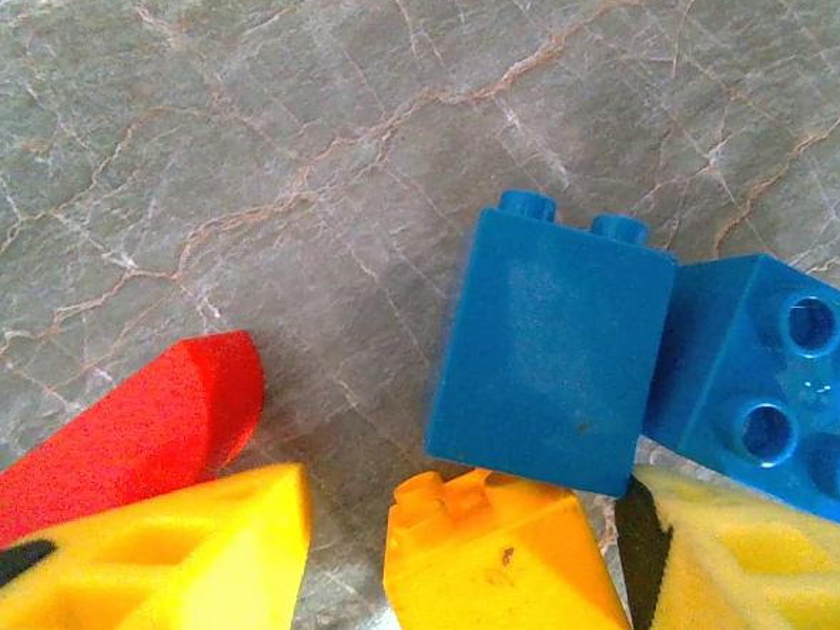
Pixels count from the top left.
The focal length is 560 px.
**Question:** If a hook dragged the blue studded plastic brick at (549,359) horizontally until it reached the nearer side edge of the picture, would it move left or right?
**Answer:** Right.

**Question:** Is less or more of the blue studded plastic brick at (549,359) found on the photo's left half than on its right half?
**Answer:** Less.

